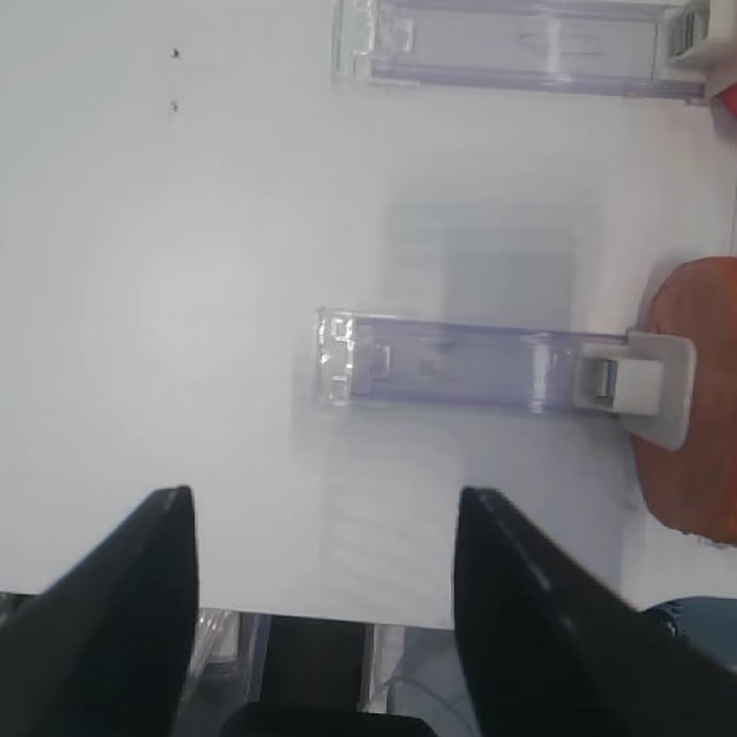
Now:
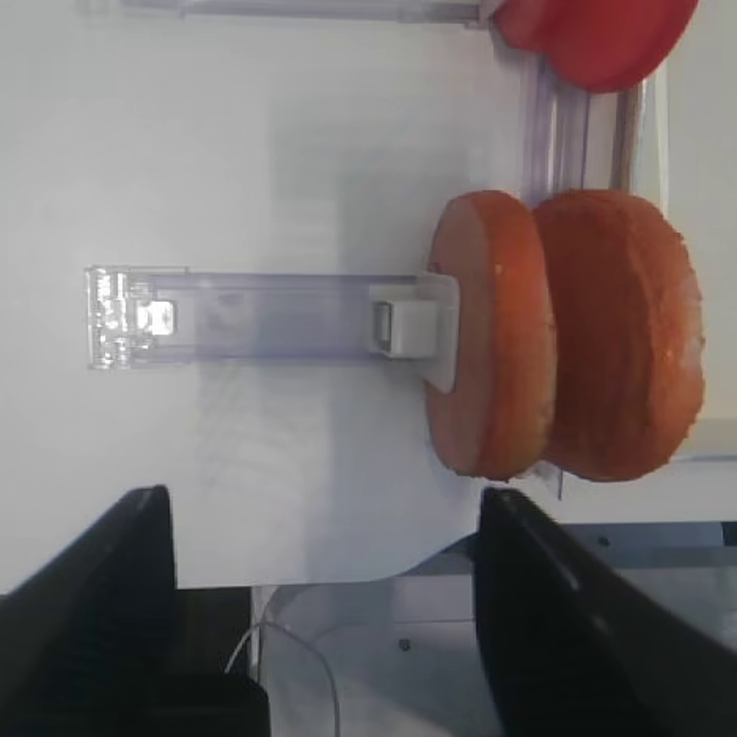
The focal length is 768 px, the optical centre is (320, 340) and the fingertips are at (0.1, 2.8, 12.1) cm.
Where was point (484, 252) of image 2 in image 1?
[735, 314]
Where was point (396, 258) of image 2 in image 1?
[605, 319]
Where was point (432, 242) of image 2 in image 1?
[647, 306]
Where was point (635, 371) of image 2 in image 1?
out of view
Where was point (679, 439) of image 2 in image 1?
out of view
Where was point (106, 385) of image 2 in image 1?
[323, 419]
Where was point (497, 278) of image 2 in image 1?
out of view
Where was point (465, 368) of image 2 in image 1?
[702, 426]
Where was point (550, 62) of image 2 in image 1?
out of view
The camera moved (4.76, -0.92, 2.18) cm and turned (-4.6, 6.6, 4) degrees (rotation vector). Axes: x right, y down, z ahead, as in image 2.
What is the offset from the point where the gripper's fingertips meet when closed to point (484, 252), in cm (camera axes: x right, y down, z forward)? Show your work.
Match in image 1: (735, 314)
Lens distortion: small
Without the rotation = (735, 314) rotated by (4.6, -6.6, -4) degrees = (625, 230)
Shift in x = 625 − 484 = 141 px
Pixels from centre = 625 − 320 = 305 px
Depth = (focal length × move right − pixels from centre × move ahead) / shift = (768 × 4.76 − 305 × 2.18) / 141 = (3655.68 − 664.9) / 141 = 2990.78 / 141 = 21.2 cm
Right of the camera = (x − centre x) × depth / focal length = (484 − 320) × 21.2 / 768 = 4.5 cm
Down from the camera = (y − centre y) × depth / focal length = (252 − 340) × 21.2 / 768 = -2.4 cm
Offset = (right, down, depth) − fingertips = (4.5, -2.4, 21.2) − (0.1, 2.8, 12.1) = (4.4, -5.2, 9.1) cm
Between the fingers? no
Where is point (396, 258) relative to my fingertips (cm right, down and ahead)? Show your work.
Match in image 1: (605, 319)
Lens distortion: small
Without the rotation = (605, 319) rotated by (4.6, -6.6, -4) degrees = (505, 243)
Shift in x = 505 − 396 = 109 px
Pixels from centre = 505 − 320 = 185 px
Depth = (focal length × move right − pixels from centre × move ahead) / shift = (768 × 4.76 − 185 × 2.18) / 109 = (3655.68 − 403.3) / 109 = 3252.38 / 109 = 29.8 cm
Right of the camera = (x − centre x) × depth / focal length = (396 − 320) × 29.8 / 768 = 2.9 cm
Down from the camera = (y − centre y) × depth / focal length = (258 − 340) × 29.8 / 768 = -3.2 cm
Offset = (right, down, depth) − fingertips = (2.9, -3.2, 29.8) − (0.1, 2.8, 12.1) = (2.8, -6.0, 17.7) cm
Between the fingers? no
